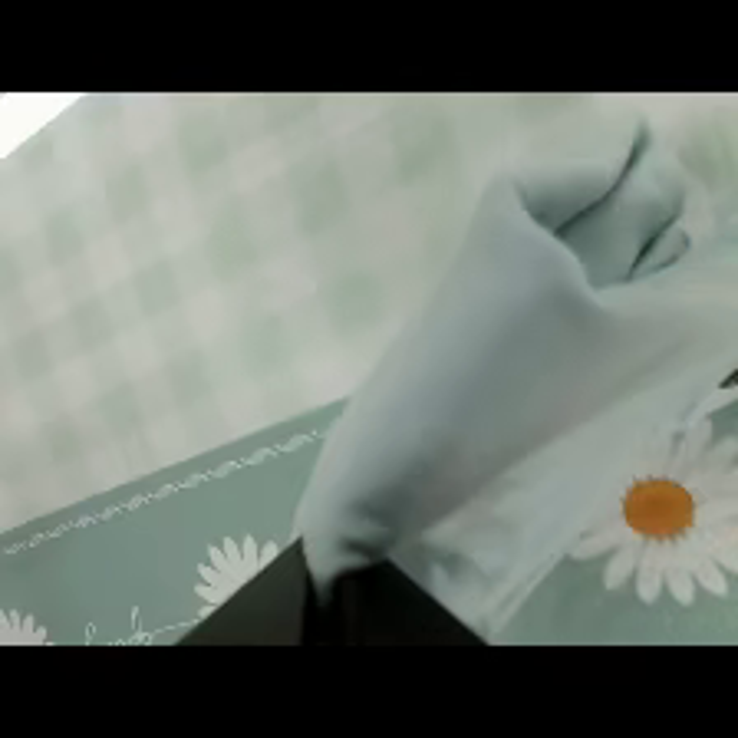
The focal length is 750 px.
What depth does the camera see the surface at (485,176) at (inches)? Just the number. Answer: 18.6
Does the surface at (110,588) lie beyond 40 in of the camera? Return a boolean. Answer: False
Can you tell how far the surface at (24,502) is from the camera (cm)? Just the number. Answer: 73.6
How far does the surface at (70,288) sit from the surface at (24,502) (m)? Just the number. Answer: 0.226
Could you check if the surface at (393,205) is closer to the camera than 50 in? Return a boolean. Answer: True
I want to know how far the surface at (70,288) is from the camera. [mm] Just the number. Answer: 649
